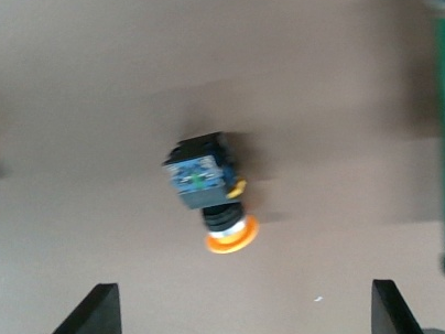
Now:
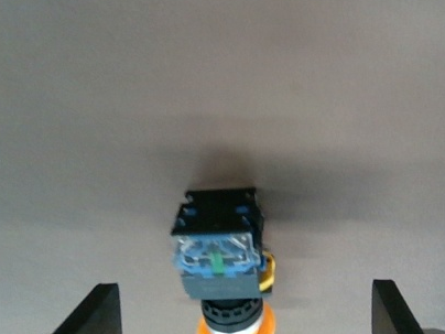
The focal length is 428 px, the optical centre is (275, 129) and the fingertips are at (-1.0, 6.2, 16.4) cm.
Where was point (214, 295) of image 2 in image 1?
[201, 204]
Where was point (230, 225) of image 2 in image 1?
[199, 153]
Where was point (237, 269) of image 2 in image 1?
[210, 182]
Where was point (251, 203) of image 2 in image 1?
[216, 140]
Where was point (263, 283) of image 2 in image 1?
[232, 192]
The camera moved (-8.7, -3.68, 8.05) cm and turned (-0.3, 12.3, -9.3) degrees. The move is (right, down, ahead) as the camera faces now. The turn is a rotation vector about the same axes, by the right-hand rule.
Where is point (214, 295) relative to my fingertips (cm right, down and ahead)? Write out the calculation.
Same point in image 1: (201, 204)
Lens distortion: small
With the camera's turn undone = (201, 204) rotated by (0.3, -12.3, 9.3) degrees = (90, 185)
Disparity in x = 90 - 214 = -124 px
Pixels from centre = 90 - 275 = -185 px
Depth = (focal length · move right - pixels from centre · move ahead) / disparity = (428 · (-8.7) - (-185) · 8.05) / (-124) = (-3723.6 - (-1489.25)) / (-124) = -2234.35 / (-124) = 18.0 cm
Right of the camera = (x - centre x) · depth / focal length = (214 - 275) · 18.0 / 428 = -2.6 cm
Down from the camera = (y - centre y) · depth / focal length = (295 - 129) · 18.0 / 428 = 7.0 cm
Offset = (right, down, depth) - fingertips = (-2.6, 7.0, 18.0) - (-1.0, 6.2, 16.4) = (-1.6, 0.8, 1.6) cm
Between the fingers? maybe
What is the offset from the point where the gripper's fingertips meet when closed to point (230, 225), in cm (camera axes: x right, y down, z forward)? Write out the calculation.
Same point in image 1: (199, 153)
Lens distortion: small
With the camera's turn undone = (199, 153) rotated by (0.3, -12.3, 9.3) degrees = (96, 131)
Disparity in x = 96 - 230 = -134 px
Pixels from centre = 96 - 275 = -179 px
Depth = (focal length · move right - pixels from centre · move ahead) / disparity = (428 · (-8.7) - (-179) · 8.05) / (-134) = (-3723.6 - (-1440.95)) / (-134) = -2282.65 / (-134) = 17.0 cm
Right of the camera = (x - centre x) · depth / focal length = (230 - 275) · 17.0 / 428 = -1.8 cm
Down from the camera = (y - centre y) · depth / focal length = (225 - 129) · 17.0 / 428 = 3.8 cm
Offset = (right, down, depth) - fingertips = (-1.8, 3.8, 17.0) - (-1.0, 6.2, 16.4) = (-0.8, -2.4, 0.6) cm
Between the fingers? no
